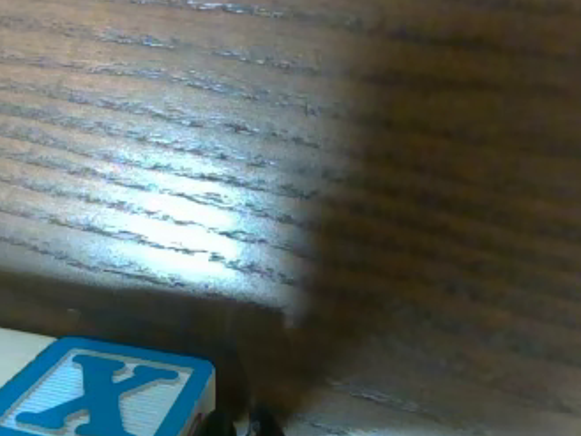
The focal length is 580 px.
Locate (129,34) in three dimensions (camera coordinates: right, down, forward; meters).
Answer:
(-0.024, -0.027, 0.083)

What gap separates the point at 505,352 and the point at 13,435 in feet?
0.234

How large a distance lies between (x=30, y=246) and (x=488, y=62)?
0.252 ft

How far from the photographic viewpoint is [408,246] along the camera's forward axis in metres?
0.085

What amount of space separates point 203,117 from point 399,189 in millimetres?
30

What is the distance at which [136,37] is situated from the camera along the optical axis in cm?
8.3

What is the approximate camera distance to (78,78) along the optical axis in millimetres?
86

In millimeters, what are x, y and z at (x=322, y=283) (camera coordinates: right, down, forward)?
(5, 10, 89)

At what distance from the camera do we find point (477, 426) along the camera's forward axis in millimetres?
91

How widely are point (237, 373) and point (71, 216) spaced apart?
3.9cm

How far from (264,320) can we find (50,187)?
0.042 meters

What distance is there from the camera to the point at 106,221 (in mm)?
92

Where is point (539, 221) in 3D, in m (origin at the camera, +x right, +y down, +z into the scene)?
(0.033, 0.001, 0.081)

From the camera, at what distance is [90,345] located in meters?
0.096

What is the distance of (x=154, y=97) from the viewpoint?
0.280 feet

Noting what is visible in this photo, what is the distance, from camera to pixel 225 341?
3.72 inches

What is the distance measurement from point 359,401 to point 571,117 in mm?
51

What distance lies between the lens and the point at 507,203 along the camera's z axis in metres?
0.081
